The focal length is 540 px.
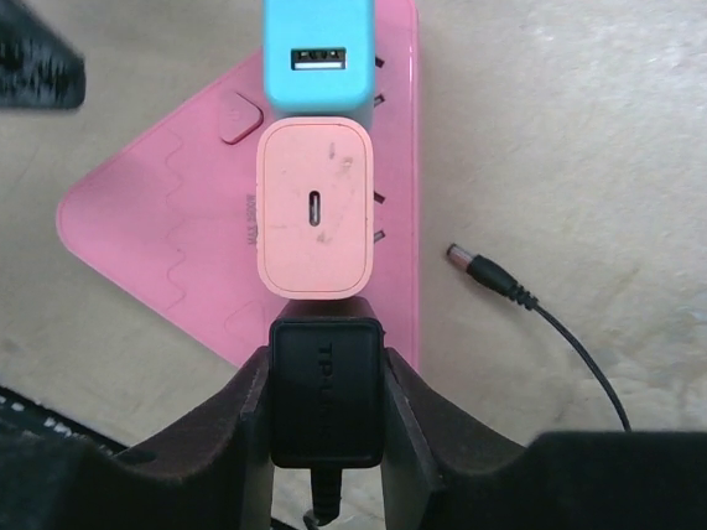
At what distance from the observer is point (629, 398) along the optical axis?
185 mm

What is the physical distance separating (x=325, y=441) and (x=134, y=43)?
0.592ft

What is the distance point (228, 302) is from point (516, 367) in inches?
4.05

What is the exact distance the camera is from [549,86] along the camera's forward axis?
187 mm

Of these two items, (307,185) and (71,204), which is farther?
(71,204)

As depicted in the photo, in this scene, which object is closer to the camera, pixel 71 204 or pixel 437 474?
pixel 437 474

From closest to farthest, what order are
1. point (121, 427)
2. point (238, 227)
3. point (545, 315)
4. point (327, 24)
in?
point (327, 24)
point (238, 227)
point (545, 315)
point (121, 427)

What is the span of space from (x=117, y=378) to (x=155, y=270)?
3.16 inches

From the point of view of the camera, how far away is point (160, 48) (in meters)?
0.213

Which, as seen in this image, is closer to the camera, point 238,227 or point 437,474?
point 437,474

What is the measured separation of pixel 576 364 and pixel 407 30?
125 mm

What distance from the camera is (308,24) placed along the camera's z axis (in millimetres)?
120

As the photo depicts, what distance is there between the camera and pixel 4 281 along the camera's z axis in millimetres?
231

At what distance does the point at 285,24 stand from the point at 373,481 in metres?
0.161

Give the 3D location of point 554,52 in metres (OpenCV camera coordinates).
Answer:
(0.068, -0.073, 0.186)

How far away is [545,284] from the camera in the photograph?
0.620 ft

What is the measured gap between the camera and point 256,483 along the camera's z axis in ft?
0.366

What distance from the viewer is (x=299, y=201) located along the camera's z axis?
0.125 metres

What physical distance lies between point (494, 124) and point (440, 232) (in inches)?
1.65

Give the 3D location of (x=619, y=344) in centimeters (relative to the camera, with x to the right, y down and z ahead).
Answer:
(9.1, 2.7, 18.5)

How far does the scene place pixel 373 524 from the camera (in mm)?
203

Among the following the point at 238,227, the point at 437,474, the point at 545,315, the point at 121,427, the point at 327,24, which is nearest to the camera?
the point at 437,474

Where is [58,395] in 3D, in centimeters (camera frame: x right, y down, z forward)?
(-12.8, 5.7, 22.8)
